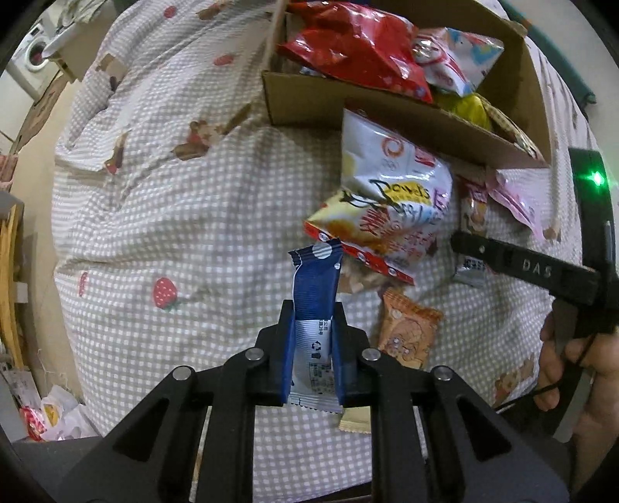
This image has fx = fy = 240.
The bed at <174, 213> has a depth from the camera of 15 centimetres.
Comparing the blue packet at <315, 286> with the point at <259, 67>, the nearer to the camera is the blue packet at <315, 286>.
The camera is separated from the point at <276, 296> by 16 centimetres.
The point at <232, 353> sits 15 centimetres from the camera.
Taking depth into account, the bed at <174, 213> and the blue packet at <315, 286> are 12 centimetres apart.
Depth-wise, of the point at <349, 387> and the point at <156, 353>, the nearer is the point at <349, 387>.
